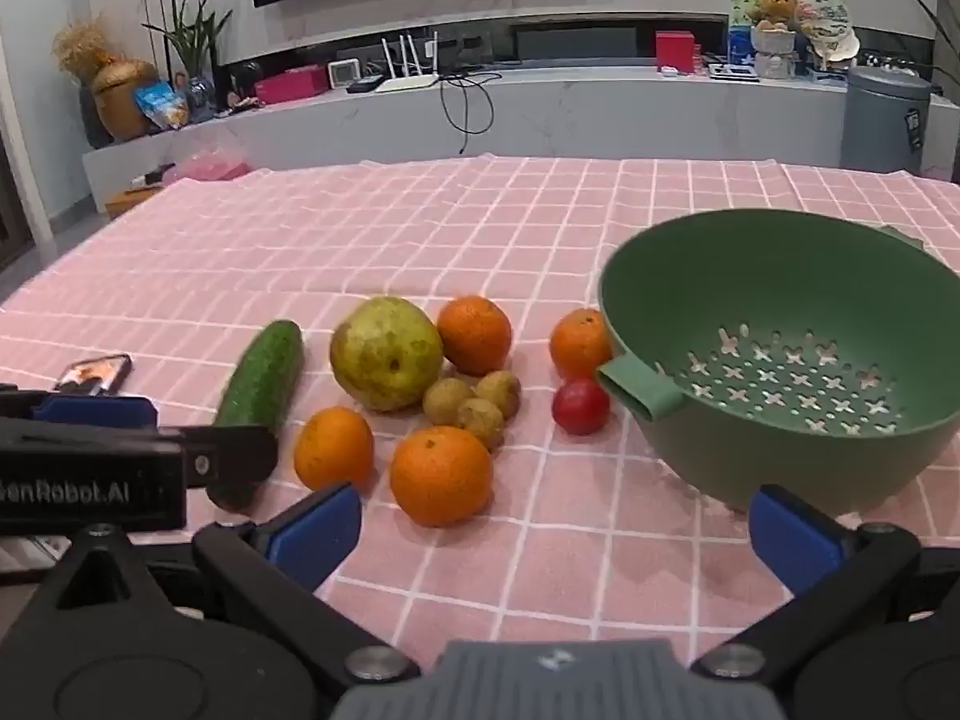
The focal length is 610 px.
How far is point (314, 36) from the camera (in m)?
1.886
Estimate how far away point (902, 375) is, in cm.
30.0
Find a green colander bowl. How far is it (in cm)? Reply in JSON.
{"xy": [801, 357], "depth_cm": 34.9}
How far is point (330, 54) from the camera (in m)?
1.935
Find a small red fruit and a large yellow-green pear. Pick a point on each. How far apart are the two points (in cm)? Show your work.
Small red fruit: pixel (581, 406), depth ≈ 30.3 cm
Large yellow-green pear: pixel (386, 351), depth ≈ 30.2 cm
Offset across the image ≈ 10.3 cm
Depth offset = 30.3 - 30.2 = 0.1 cm
Distance = √(offset across the image² + depth offset²) = √(10.3² + 0.1²) = 10.3 cm
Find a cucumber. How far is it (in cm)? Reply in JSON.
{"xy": [260, 398], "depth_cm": 31.3}
